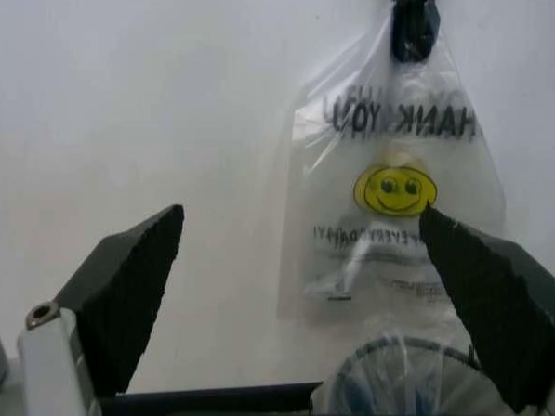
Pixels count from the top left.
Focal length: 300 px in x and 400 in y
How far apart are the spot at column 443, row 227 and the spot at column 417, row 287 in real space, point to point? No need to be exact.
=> roughly 0.43m
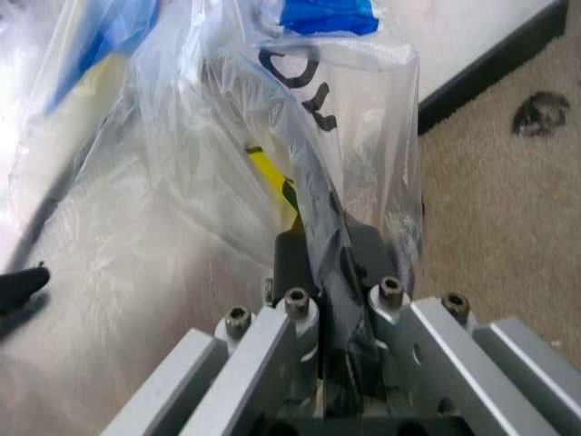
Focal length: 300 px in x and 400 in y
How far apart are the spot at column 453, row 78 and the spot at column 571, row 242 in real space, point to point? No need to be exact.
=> roughly 0.24m
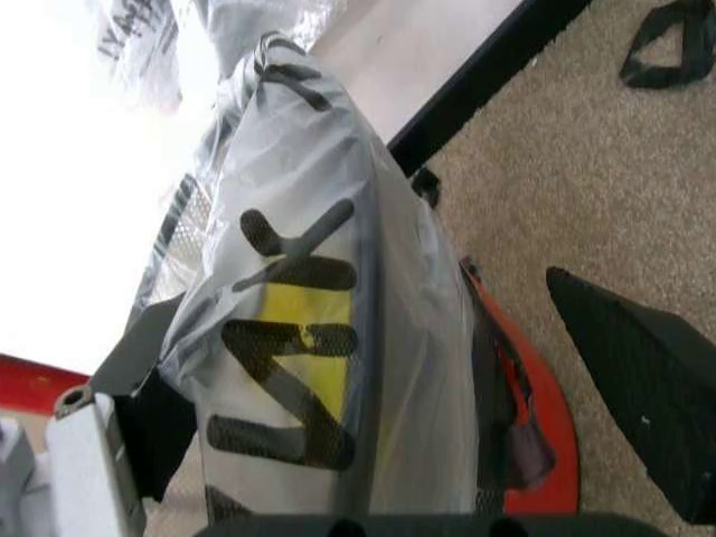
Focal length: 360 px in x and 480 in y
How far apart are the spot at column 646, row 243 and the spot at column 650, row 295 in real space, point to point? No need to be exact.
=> roughly 0.03m
